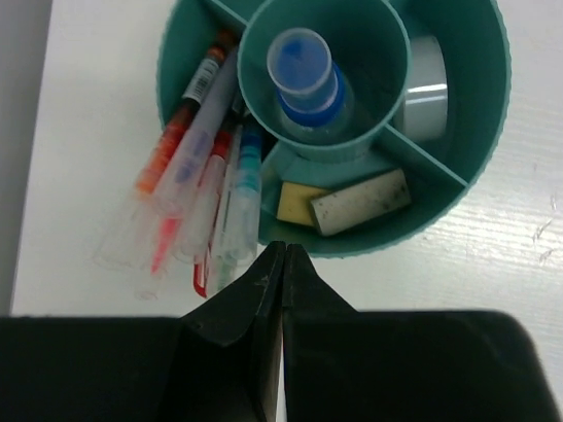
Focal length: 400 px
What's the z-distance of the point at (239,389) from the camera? 57 millimeters
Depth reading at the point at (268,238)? 190 millimeters
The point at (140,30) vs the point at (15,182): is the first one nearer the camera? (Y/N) Y
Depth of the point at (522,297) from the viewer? 244 millimeters
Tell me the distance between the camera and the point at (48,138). 291 millimeters
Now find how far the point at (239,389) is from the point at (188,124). 133 millimeters
